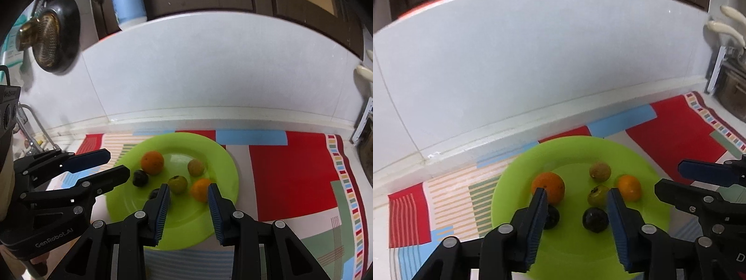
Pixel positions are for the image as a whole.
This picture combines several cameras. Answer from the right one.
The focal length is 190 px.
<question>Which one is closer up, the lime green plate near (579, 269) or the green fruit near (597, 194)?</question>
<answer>Of the lime green plate near (579, 269) and the green fruit near (597, 194), the camera is closer to the lime green plate.</answer>
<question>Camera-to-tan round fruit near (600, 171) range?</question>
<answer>Seen from the camera, the tan round fruit near (600, 171) lies at a depth of 0.247 meters.</answer>
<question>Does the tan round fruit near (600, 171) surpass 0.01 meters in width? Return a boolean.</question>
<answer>True</answer>
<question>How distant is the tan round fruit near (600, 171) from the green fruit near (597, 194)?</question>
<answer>The actual distance between the green fruit near (597, 194) and the tan round fruit near (600, 171) is close to 0.037 meters.</answer>
